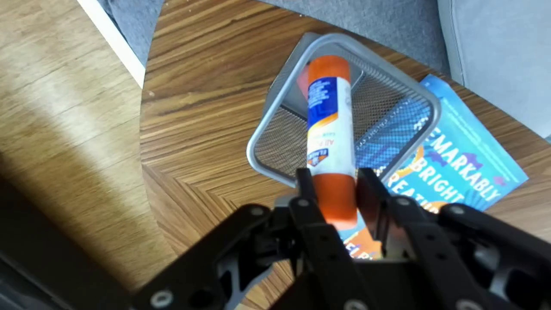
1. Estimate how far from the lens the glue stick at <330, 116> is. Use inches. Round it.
7 in
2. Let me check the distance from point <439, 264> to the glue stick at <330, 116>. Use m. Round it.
0.11 m
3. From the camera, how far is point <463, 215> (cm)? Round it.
12 cm
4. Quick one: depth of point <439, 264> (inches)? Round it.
3 in
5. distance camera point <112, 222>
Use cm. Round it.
149 cm
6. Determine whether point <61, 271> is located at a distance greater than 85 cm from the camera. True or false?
true
